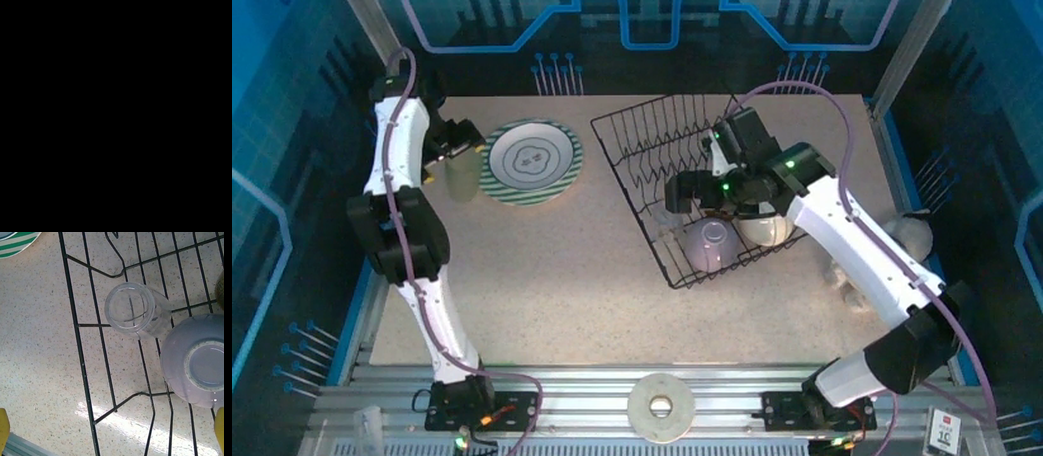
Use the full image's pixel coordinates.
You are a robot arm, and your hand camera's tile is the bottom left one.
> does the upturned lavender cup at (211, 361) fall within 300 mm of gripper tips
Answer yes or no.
Yes
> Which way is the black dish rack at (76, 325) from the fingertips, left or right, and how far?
Should be 37 mm left.
